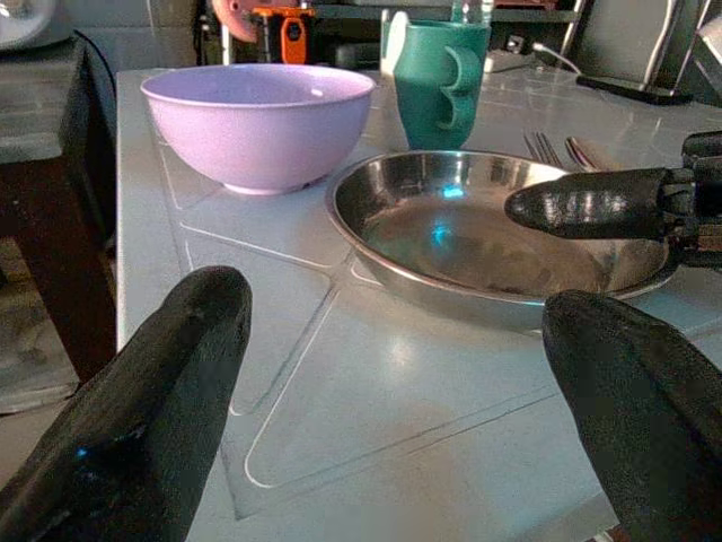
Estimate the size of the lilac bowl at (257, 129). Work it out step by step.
Real size ≈ 11.7 cm
Edge pixels: (159, 129), (361, 129)
Size in pixels = 361 - 159 = 202 px
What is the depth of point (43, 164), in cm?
38.1
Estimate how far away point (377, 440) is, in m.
0.147
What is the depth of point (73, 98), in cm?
49.8
